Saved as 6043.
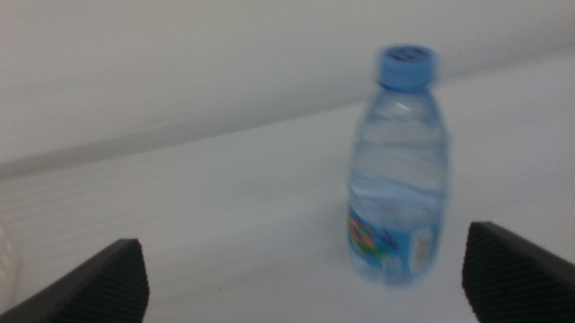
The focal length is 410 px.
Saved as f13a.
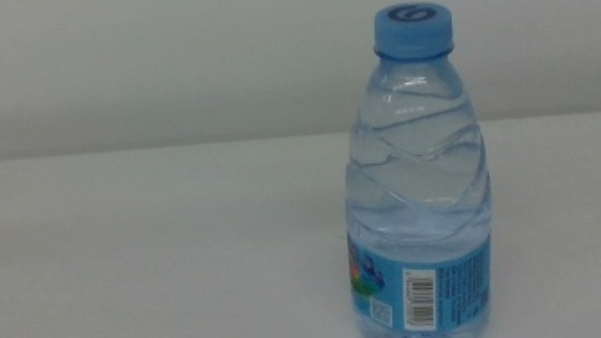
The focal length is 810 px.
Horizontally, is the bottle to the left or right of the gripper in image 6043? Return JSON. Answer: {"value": "right"}
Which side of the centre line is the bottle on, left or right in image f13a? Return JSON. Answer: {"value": "right"}
